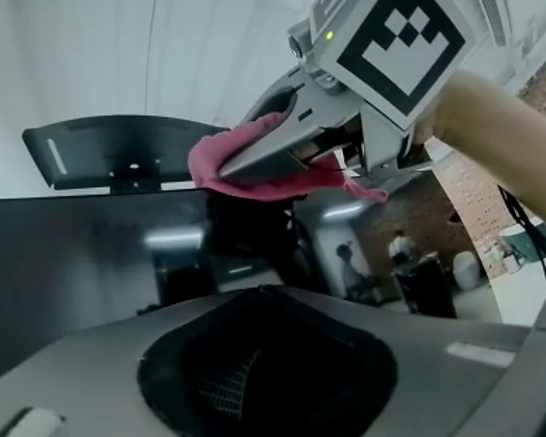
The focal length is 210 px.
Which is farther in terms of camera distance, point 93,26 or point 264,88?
point 264,88

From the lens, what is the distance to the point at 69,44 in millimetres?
611

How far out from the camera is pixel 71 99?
904 millimetres

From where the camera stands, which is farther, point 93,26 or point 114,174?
point 93,26

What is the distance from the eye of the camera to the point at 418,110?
9.0 cm

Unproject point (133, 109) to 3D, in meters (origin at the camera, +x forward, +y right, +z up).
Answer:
(1.200, -1.000, 0.750)

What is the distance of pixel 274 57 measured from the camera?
120.1 cm

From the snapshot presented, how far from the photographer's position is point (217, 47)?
3.312ft

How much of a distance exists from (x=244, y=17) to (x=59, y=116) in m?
1.441

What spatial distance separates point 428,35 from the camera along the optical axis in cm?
6.1

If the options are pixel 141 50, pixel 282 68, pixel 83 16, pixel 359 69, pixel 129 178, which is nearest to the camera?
pixel 359 69

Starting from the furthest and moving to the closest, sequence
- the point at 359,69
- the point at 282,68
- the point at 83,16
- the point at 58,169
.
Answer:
the point at 282,68 > the point at 83,16 > the point at 58,169 > the point at 359,69

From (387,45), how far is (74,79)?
1.637 m

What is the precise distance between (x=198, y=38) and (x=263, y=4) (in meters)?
0.436

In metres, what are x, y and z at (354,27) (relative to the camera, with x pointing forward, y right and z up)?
(0.061, 0.035, 0.073)

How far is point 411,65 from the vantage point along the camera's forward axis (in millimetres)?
72

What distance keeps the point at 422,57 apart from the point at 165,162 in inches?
12.13

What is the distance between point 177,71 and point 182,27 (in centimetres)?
29.7

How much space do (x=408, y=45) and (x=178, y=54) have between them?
1416 millimetres

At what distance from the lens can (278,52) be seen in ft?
3.864

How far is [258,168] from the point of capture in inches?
6.07

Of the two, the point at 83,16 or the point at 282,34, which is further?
the point at 282,34

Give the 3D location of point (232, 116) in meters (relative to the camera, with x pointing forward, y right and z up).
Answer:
(1.612, -0.336, 0.845)
